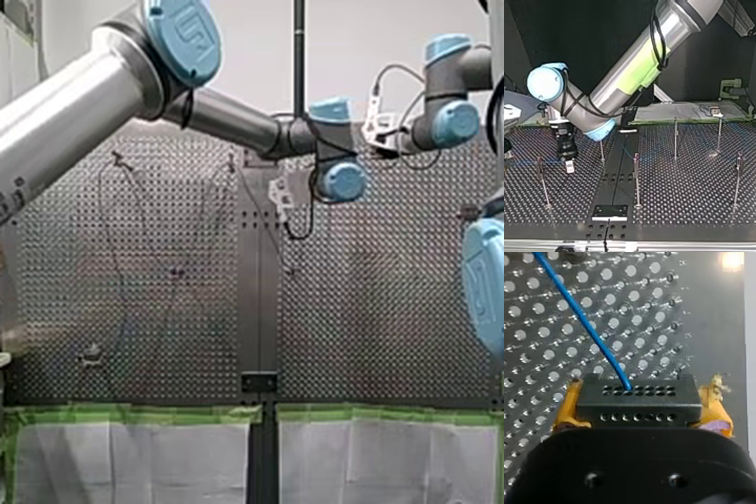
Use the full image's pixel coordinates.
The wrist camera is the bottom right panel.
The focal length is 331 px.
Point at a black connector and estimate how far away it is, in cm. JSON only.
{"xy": [636, 396], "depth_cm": 11.7}
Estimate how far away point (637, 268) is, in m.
0.273
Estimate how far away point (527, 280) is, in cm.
27.2
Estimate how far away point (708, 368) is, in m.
0.301
